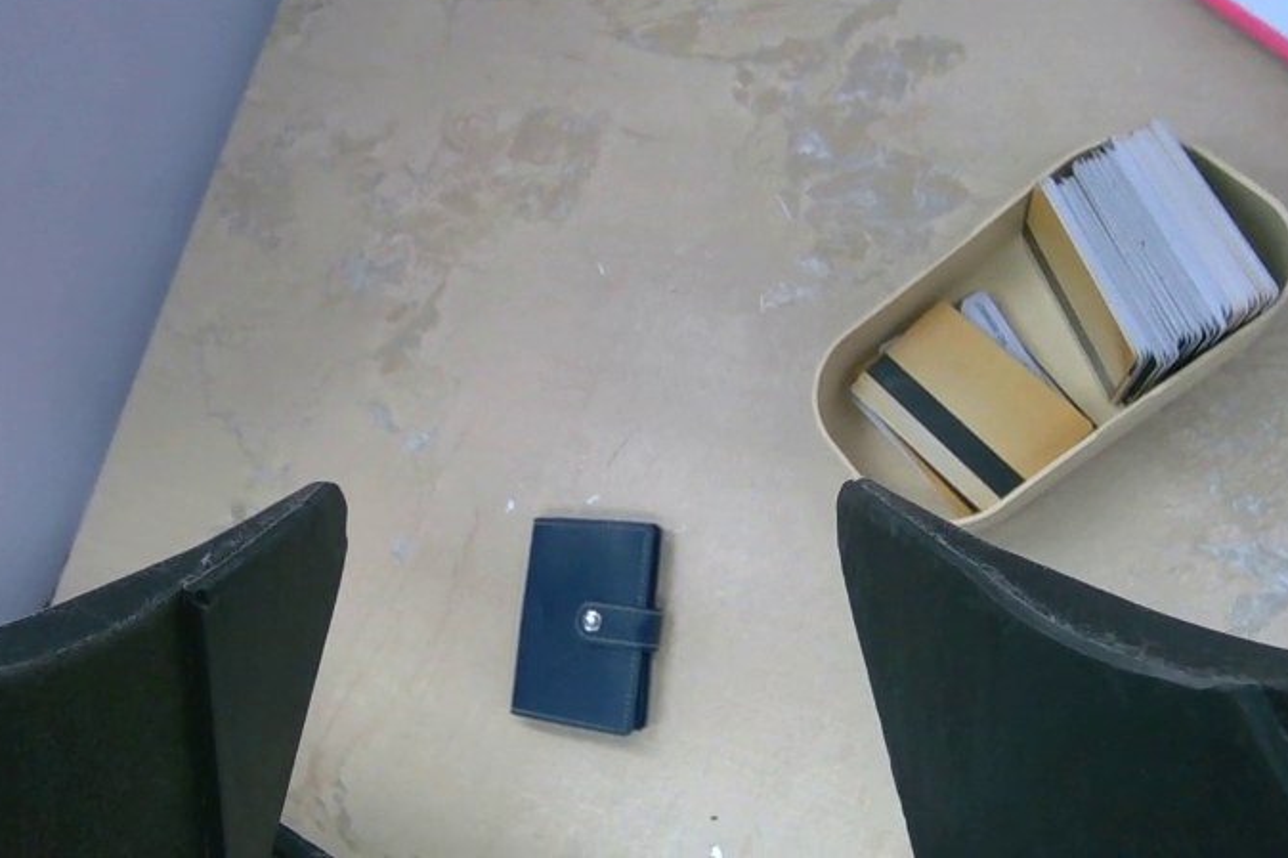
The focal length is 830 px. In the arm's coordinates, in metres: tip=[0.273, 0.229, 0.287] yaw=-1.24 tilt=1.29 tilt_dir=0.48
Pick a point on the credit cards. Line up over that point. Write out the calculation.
Credit cards: pixel (967, 409)
Going straight down, the gripper lands at: (877, 635)
Offset right in the picture ≈ 0.056 m
Offset up in the picture ≈ 0.091 m
Picture right, in the arm's axes = (cos(yaw), sin(yaw)) = (cos(-1.24), sin(-1.24)) = (0.325, -0.946)
Picture up, in the arm's axes = (-sin(yaw), cos(yaw)) = (0.946, 0.325)
Move = offset right · picture right + offset up · picture up = 0.056 · (0.325, -0.946) + 0.091 · (0.946, 0.325) = (0.104, -0.023) m
Target = tip + move = (0.273, 0.229) + (0.104, -0.023) = (0.377, 0.206) m
Distance to move = √(0.104² + (-0.023)²) = 0.107 m
Lined up before moving (within 0.02 m)? 0.107 ≥ 0.02, so no
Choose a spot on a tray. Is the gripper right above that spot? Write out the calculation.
Tray: pixel (1038, 293)
Going straight down, the gripper lands at: (877, 635)
Offset right in the picture ≈ 0.093 m
Offset up in the picture ≈ 0.148 m
Picture right, in the arm's axes = (cos(yaw), sin(yaw)) = (cos(-1.24), sin(-1.24)) = (0.325, -0.946)
Picture up, in the arm's axes = (-sin(yaw), cos(yaw)) = (0.946, 0.325)
Move = offset right · picture right + offset up · picture up = 0.093 · (0.325, -0.946) + 0.148 · (0.946, 0.325) = (0.170, -0.040) m
Target = tip + move = (0.273, 0.229) + (0.170, -0.040) = (0.443, 0.189) m
Distance to move = √(0.170² + (-0.040)²) = 0.175 m
Lined up (within 0.02 m)? 0.175 ≥ 0.02, so no
